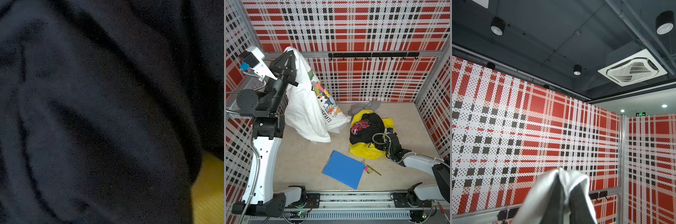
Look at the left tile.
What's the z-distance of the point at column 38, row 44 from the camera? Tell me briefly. 7.3 centimeters from the camera.
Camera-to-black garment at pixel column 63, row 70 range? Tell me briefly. About 6.9 centimeters.
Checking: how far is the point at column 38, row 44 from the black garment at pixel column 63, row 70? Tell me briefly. Approximately 1.0 centimeters.
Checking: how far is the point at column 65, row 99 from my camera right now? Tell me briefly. The depth is 7.1 centimeters.
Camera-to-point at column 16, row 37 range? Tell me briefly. The point at column 16, row 37 sits about 7.5 centimeters away.
